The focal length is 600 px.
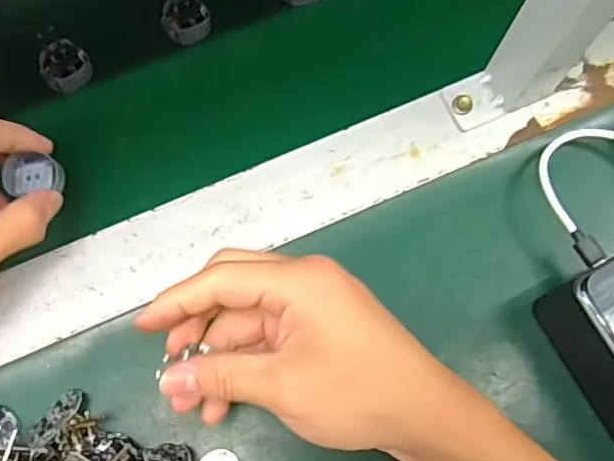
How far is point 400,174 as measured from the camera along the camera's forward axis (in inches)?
14.26

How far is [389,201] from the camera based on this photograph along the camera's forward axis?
1.173 feet

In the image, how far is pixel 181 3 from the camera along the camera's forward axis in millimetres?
391

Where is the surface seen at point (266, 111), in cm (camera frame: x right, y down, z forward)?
(-2.5, -7.0, 37.8)

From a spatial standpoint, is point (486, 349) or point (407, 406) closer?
point (407, 406)

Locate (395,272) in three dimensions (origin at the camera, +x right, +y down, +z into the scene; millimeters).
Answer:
(50, 25, 347)

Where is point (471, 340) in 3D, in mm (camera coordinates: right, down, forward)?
(93, 63, 339)

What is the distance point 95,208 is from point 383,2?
8.43 inches

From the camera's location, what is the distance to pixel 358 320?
9.47 inches

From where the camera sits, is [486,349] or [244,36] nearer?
[486,349]

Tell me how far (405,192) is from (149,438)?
20.1 centimetres

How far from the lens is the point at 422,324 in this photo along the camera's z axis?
0.342 metres

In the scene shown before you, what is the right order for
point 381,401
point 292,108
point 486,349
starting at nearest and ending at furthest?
point 381,401 < point 486,349 < point 292,108

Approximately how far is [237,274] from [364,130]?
153 millimetres

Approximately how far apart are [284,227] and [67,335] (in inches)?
5.32

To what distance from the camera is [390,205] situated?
0.357 m

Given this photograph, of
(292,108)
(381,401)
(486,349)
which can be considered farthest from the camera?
(292,108)

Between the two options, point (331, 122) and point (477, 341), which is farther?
point (331, 122)

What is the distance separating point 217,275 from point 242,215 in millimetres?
97

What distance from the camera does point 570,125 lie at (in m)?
0.373

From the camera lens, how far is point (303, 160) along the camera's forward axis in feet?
1.190

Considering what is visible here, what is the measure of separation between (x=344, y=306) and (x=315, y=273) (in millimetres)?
18

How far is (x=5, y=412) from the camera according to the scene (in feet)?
0.996
